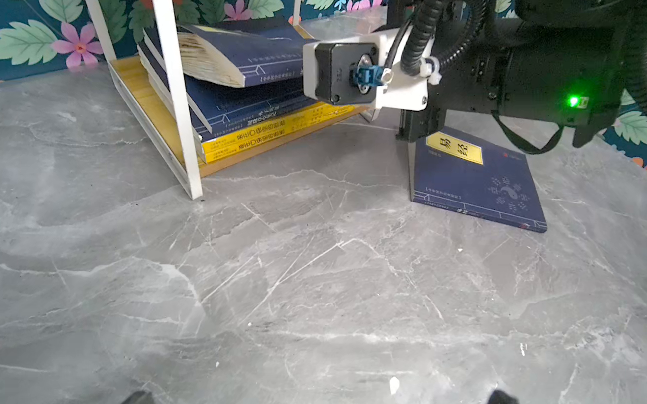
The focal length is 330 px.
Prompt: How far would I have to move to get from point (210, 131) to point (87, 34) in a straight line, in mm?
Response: 299 mm

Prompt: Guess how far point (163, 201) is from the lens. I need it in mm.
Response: 352 mm

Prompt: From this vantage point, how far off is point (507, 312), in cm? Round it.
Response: 36 cm

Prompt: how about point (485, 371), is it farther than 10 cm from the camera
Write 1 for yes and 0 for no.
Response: 1

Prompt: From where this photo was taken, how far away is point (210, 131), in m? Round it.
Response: 0.32 m

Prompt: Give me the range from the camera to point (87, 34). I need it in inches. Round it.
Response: 18 in

